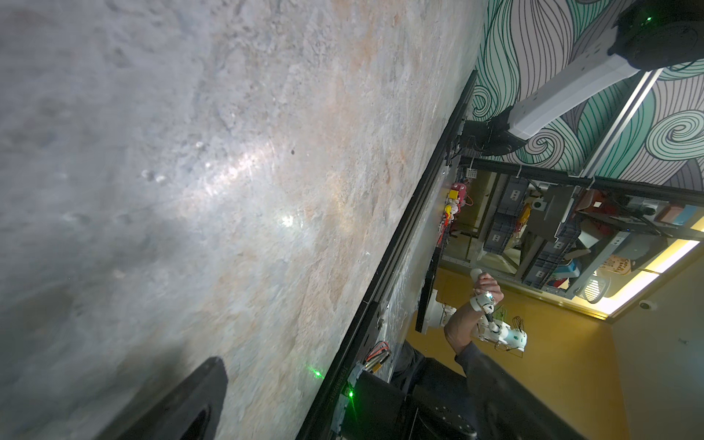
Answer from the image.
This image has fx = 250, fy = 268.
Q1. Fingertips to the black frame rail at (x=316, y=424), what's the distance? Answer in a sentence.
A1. Right now, the black frame rail at (x=316, y=424) is 18.8cm from the gripper tips.

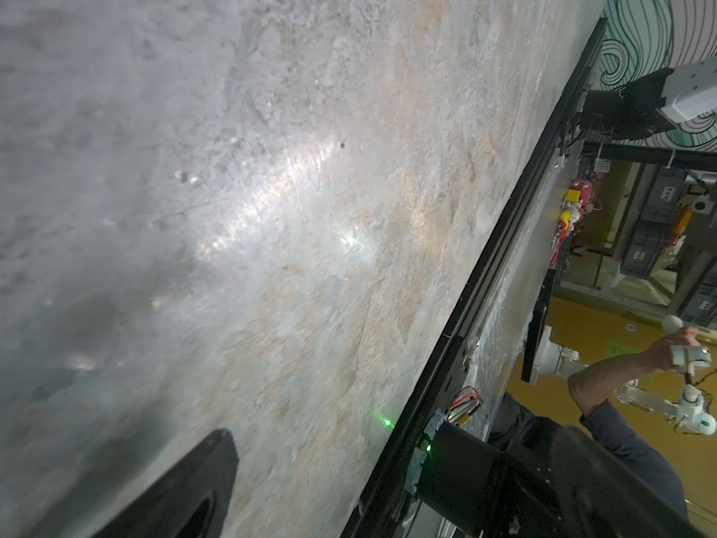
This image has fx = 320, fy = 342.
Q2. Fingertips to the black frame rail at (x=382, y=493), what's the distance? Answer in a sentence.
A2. Right now, the black frame rail at (x=382, y=493) is 19.0cm from the gripper tips.

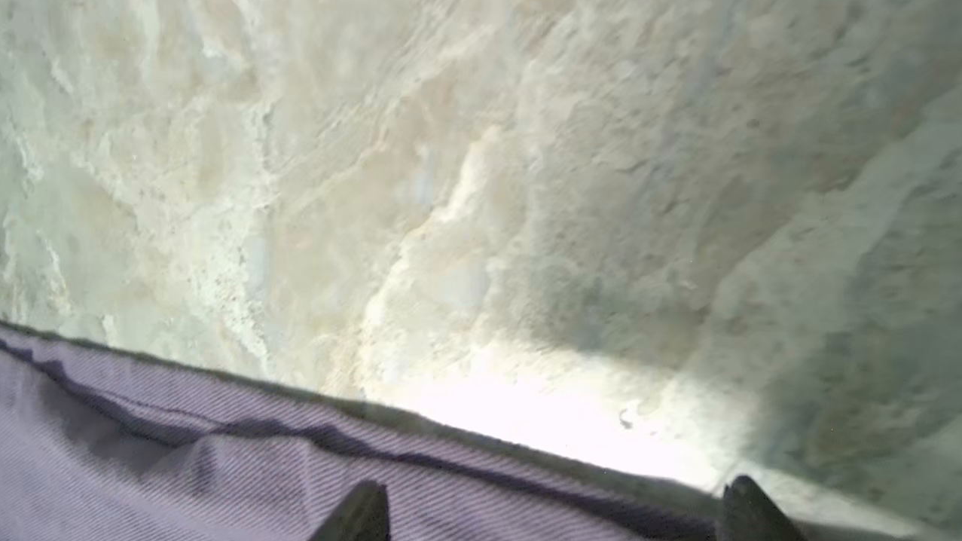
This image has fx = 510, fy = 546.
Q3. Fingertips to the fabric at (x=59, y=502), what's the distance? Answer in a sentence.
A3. Right now, the fabric at (x=59, y=502) is 23.5cm from the gripper tips.

